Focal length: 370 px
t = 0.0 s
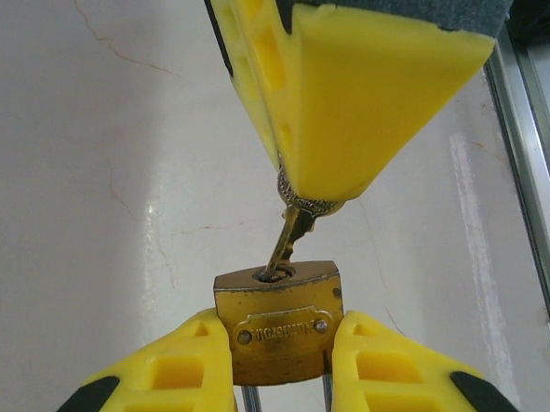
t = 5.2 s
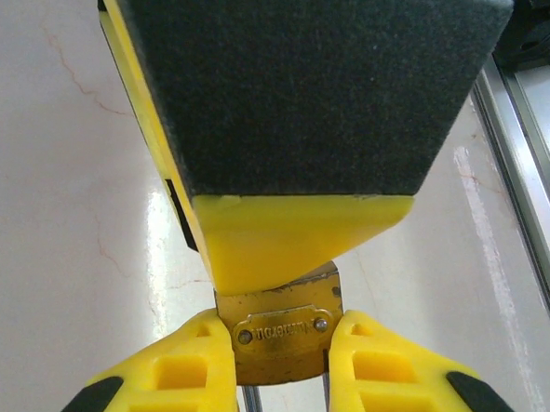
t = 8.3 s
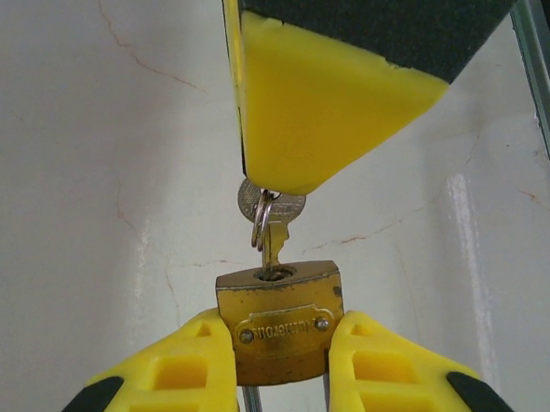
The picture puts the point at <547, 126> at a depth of 216 mm.
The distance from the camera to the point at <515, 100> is 226 mm.
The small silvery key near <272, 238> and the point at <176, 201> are 158 mm apart.
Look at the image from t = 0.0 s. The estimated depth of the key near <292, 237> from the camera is 85 mm.
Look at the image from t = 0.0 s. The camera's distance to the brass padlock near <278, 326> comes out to 82 mm.
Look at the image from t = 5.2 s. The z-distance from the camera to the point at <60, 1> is 348 mm.
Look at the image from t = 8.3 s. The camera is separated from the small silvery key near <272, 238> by 89 mm.
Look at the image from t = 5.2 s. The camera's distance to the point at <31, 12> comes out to 351 mm.
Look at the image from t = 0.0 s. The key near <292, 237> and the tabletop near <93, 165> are 235 mm apart.
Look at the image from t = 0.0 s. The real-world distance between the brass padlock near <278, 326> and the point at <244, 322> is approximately 8 mm.
